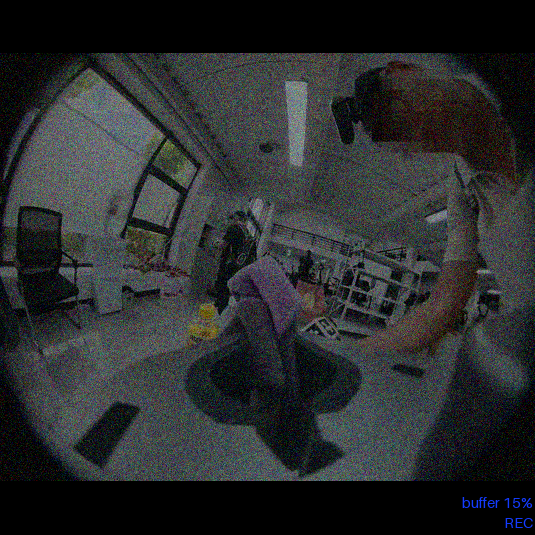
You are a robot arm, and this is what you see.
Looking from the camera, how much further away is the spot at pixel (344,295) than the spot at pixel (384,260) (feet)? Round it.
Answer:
2
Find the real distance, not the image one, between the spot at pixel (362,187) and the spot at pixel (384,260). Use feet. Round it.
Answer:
5
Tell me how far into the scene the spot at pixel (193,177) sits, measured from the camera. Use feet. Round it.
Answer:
7
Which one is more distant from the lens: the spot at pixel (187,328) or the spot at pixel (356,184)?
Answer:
spot at pixel (356,184)
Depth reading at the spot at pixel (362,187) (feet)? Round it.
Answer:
6
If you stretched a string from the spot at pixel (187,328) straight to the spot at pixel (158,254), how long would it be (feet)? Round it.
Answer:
5
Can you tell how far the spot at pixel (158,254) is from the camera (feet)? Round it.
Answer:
6
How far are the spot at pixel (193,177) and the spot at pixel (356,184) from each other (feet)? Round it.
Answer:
11
